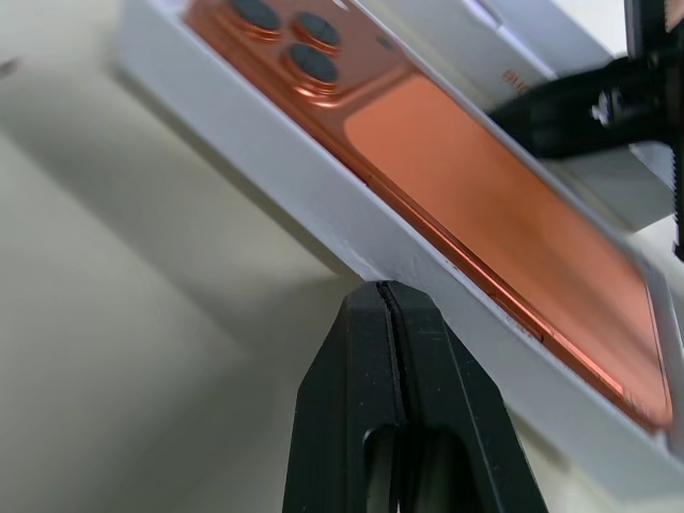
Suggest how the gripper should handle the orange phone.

Gently, by its edges

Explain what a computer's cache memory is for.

It keeps frequently used data close to the processor so it can be accessed quickly.

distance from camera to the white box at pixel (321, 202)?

~3.9 inches

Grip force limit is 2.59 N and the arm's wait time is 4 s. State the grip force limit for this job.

2.59 N

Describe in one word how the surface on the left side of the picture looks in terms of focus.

Blurry

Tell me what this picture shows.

An orange phone with a raised camera bump lies in an open white box, with black gripper fingers close to it.

